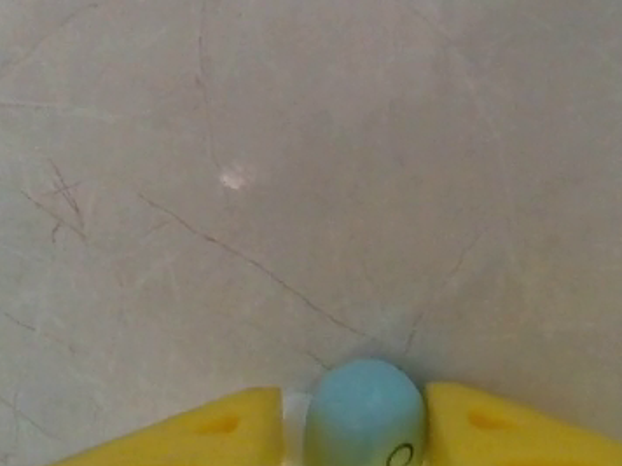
**Question:** If I'm looking through this camera, how far away is the beige marble tabletop @ (490, 4)? Roughly is fine.
**Answer:** The camera is 7 centimetres from the beige marble tabletop @ (490, 4).

**Question:** I'd like to know the distance between the spot at (282, 351) and the beige marble tabletop @ (490, 4). Roughly is fine.
**Answer:** It's about 6 centimetres.

**Question:** Estimate the camera's range to the spot at (28, 79). Roughly is fine.
**Answer:** Looks like 10 centimetres.

**Question:** Where along the depth axis is the spot at (619, 379), counting from the camera? Roughly is fine.
**Answer:** I'd estimate 8 centimetres.

**Question:** Based on this photo, what's the distance between the spot at (619, 379) and the spot at (502, 201)? Roughly is fine.
**Answer:** My estimate is 3 centimetres.

**Question:** distance camera the spot at (282, 351)
Roughly is fine.
**Answer:** That's 10 centimetres.

**Question:** The spot at (72, 16) and the spot at (573, 42): which is further from the camera?
**Answer:** The spot at (72, 16) is the farther one.

